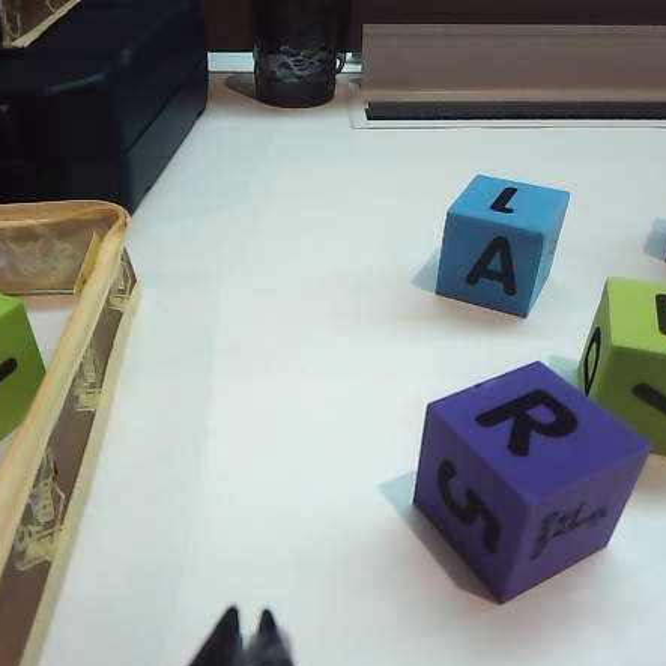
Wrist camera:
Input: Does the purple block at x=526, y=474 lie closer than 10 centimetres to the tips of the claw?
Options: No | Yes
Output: No
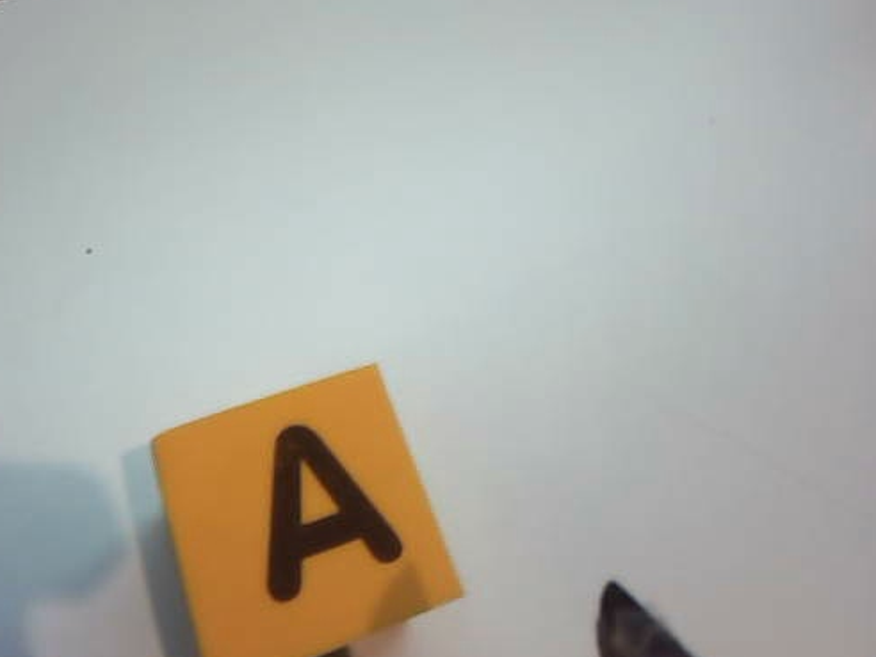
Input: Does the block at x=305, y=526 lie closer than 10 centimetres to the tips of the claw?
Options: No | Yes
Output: Yes
